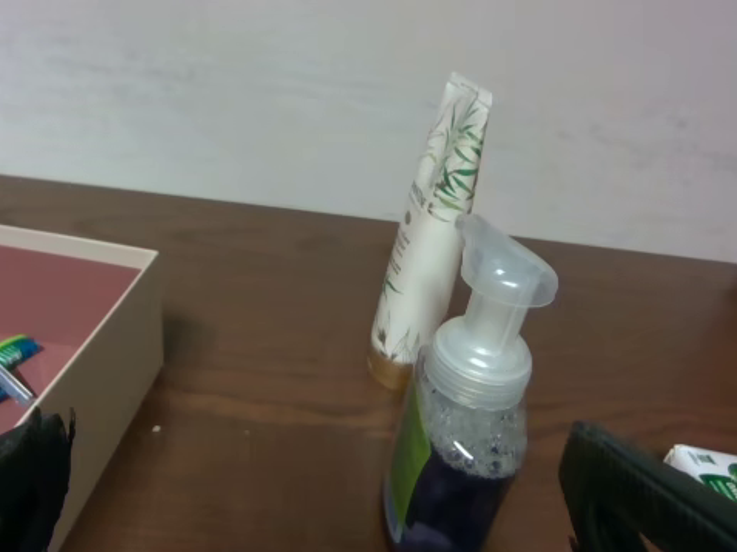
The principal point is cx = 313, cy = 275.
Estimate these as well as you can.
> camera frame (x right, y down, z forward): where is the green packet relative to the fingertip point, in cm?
(24.1, 8.0, 18.9)
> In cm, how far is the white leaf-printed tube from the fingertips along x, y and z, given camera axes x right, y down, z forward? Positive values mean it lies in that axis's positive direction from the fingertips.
(6.5, -2.2, 22.4)
